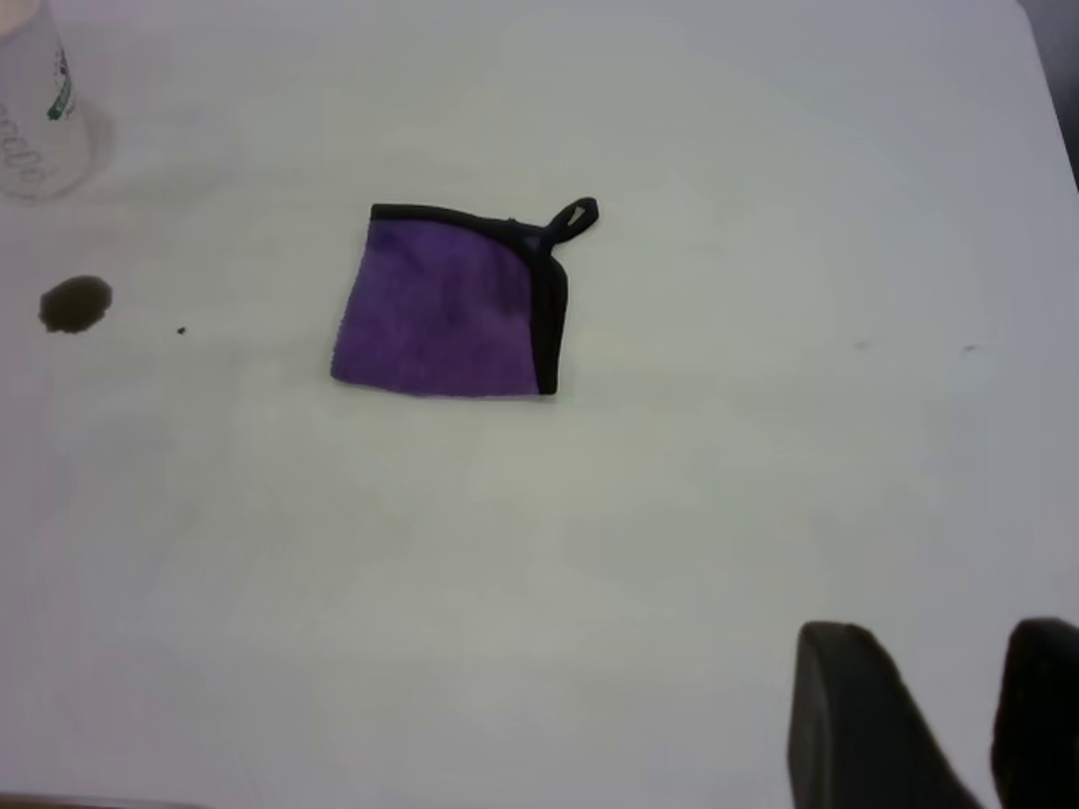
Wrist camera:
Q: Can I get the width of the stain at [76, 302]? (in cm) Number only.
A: 3.8
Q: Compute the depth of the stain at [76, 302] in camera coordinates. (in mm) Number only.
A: 569
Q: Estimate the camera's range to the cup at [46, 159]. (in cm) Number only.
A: 58.9
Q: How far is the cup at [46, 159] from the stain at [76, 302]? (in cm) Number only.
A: 9.0
